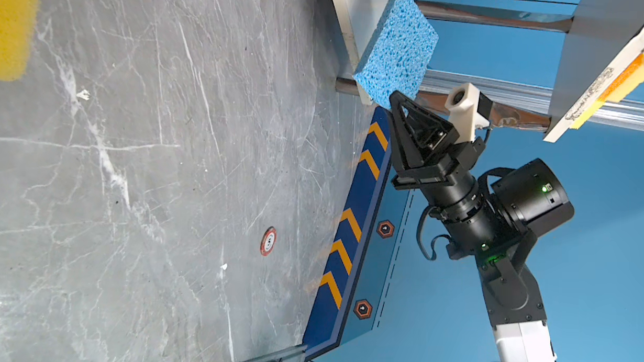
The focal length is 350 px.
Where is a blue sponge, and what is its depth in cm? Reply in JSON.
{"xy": [402, 43], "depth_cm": 38.8}
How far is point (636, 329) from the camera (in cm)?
72.2
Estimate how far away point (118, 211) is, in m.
0.26
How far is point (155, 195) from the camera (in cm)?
28.8
